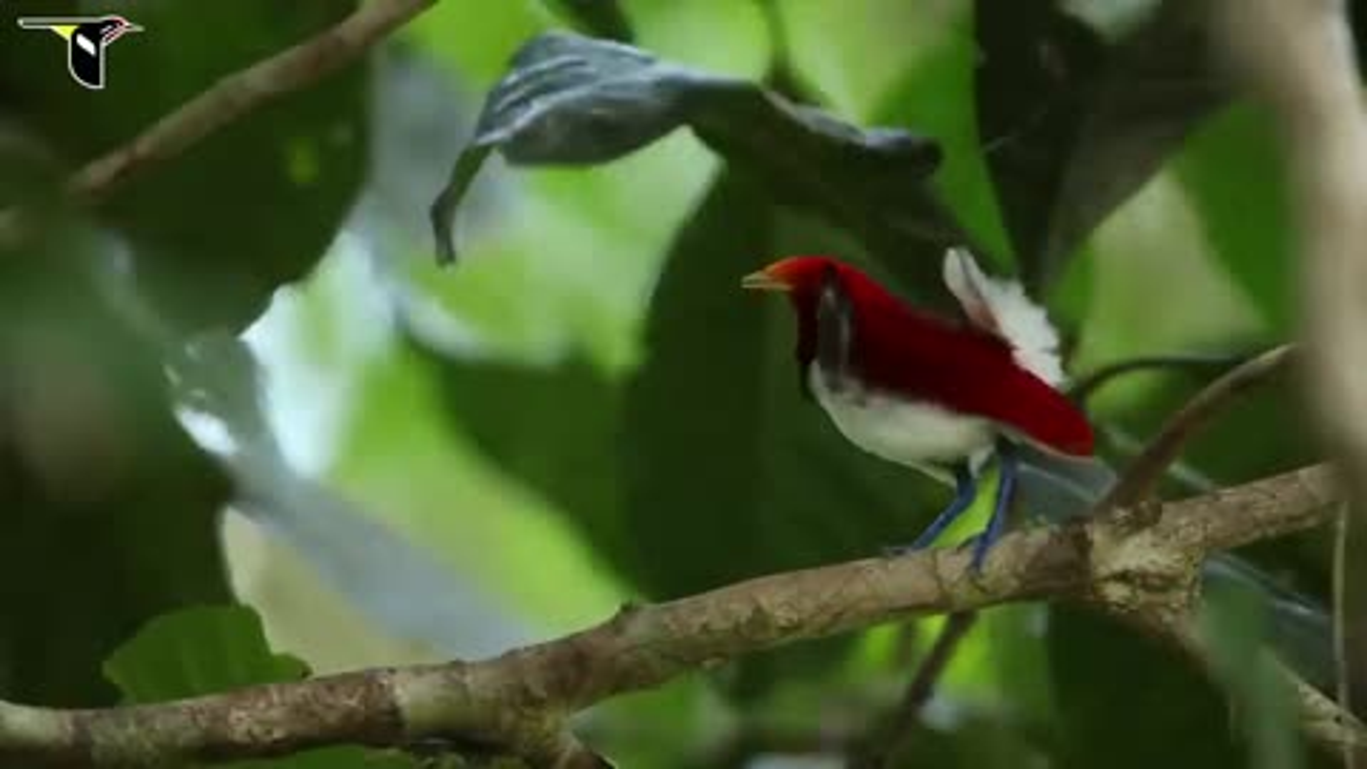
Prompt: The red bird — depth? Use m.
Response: Approximately 1.34 m.

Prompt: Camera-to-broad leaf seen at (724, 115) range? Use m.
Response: Around 1.51 m.

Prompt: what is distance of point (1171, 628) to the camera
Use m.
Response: The camera is 1.32 m from point (1171, 628).

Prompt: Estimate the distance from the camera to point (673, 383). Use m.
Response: 1.79 m from the camera.

